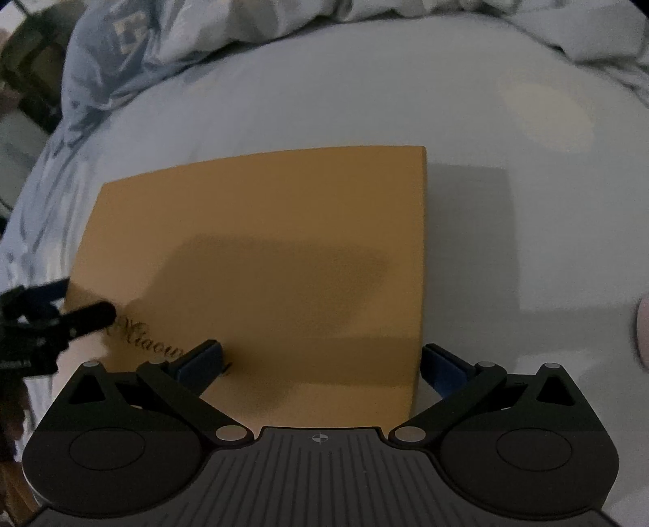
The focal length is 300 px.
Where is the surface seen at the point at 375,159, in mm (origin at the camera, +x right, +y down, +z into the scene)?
(27, -57, 145)

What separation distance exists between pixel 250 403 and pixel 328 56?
1.124ft

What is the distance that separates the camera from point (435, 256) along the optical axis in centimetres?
18.7

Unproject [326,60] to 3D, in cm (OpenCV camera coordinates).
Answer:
(0.6, -23.6, 28.1)

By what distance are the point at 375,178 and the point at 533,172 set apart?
14.7 cm

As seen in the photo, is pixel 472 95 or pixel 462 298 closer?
pixel 462 298

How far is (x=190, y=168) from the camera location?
178mm

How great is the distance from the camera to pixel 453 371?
0.096m

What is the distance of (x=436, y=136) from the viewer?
0.215m

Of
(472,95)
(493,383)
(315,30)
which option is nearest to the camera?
(493,383)

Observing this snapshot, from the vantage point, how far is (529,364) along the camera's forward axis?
0.148 metres

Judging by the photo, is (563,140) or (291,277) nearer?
(291,277)

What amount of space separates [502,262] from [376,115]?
0.160 metres

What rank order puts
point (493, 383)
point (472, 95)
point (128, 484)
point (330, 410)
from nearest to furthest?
point (128, 484)
point (493, 383)
point (330, 410)
point (472, 95)

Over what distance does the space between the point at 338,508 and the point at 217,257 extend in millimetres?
132

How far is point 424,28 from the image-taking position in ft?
0.871

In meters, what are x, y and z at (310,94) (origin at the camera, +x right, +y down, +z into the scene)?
(-0.010, -0.176, 0.266)

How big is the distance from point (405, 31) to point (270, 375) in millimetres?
385

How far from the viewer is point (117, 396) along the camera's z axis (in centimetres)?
5.9

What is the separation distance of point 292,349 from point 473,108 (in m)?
0.245

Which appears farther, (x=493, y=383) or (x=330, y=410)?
(x=330, y=410)

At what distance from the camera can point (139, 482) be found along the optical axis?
0.117ft

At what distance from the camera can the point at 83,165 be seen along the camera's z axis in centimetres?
37.4
